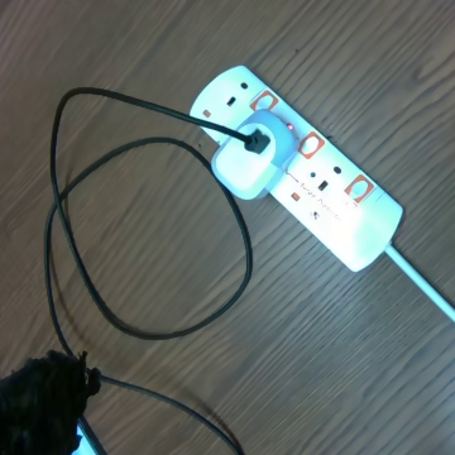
Give me the range from the camera to the plug located at (254, 140). Answer: about 30.0 cm
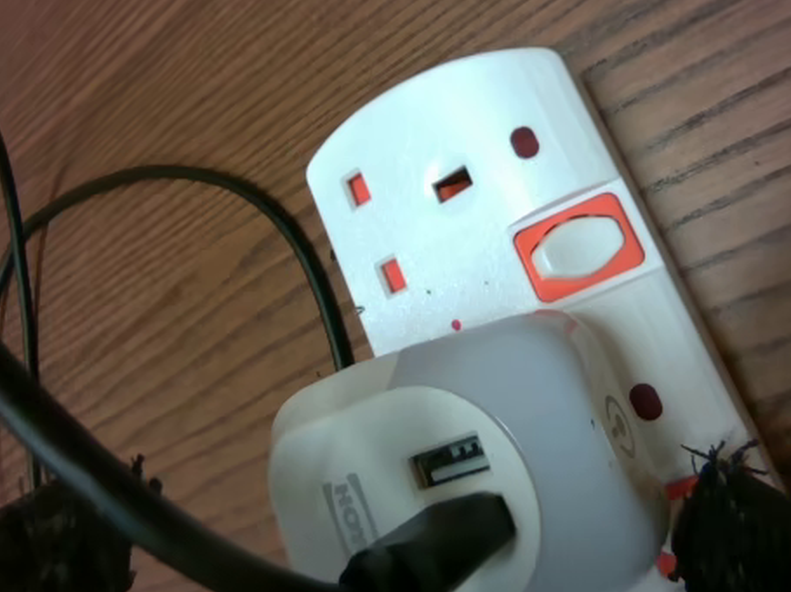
Give me the range from the camera to the red switch located at (574, 249). Answer: about 11.0 cm
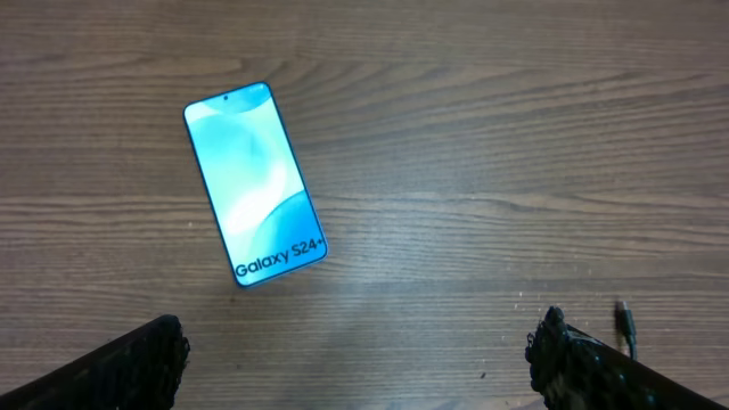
Give me the range from the camera to the phone located at (255, 183). Answer: about 29.2 cm
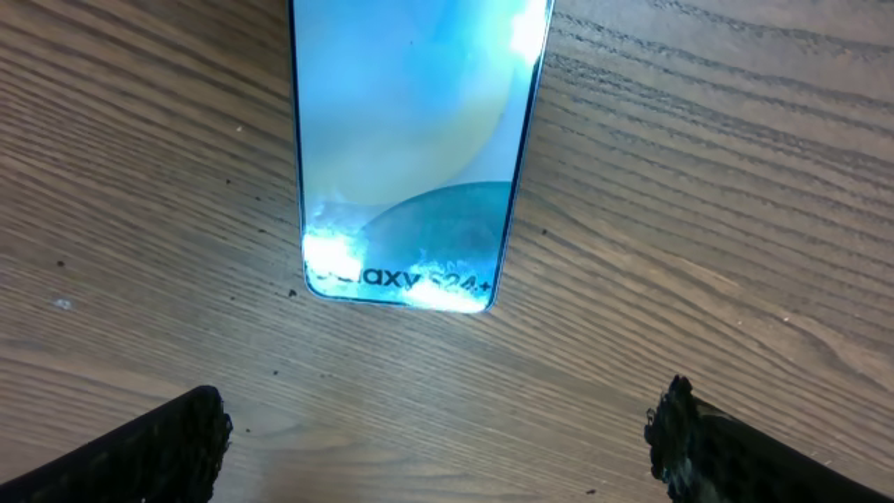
Give me the range from the camera to the phone located at (412, 140). Answer: about 14.6 cm
